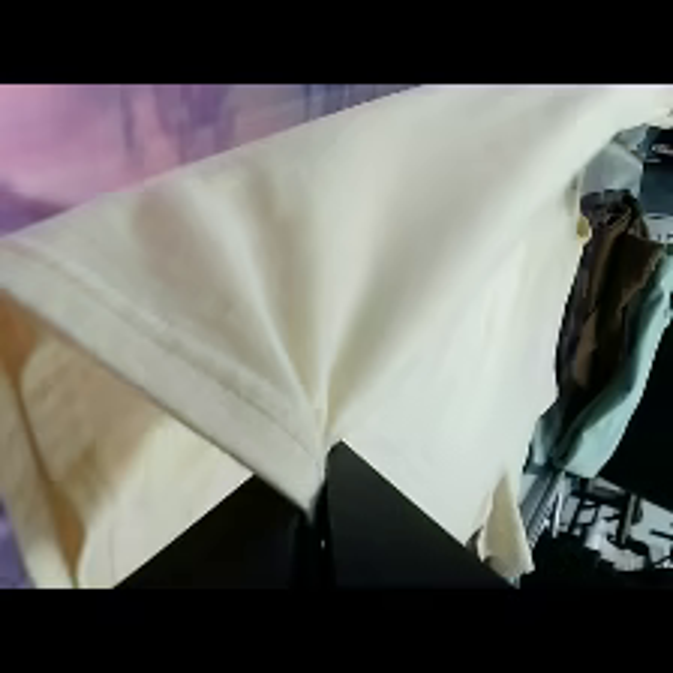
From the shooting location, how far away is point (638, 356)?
900 millimetres

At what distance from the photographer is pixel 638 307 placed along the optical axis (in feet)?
2.907

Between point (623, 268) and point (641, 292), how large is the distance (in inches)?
1.55

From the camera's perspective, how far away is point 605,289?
886 millimetres

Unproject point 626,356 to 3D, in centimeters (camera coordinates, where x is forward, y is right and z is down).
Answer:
(91.0, 39.5, 1.0)

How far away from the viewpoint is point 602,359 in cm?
92.5

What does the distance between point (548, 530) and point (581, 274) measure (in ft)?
1.032

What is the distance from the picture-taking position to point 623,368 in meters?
0.918

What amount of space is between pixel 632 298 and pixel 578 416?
0.172 m

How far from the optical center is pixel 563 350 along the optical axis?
2.825 ft

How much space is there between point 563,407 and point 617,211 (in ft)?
0.831

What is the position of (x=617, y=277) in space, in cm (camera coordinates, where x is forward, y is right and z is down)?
(87.3, 36.8, -8.6)

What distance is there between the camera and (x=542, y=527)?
87.8 cm

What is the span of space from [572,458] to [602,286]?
22.9 cm

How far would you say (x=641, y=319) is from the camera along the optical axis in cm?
89.1

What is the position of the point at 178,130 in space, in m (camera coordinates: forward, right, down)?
(0.213, -0.040, -0.064)

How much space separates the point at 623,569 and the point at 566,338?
27.2cm

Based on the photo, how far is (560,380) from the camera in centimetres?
88.9
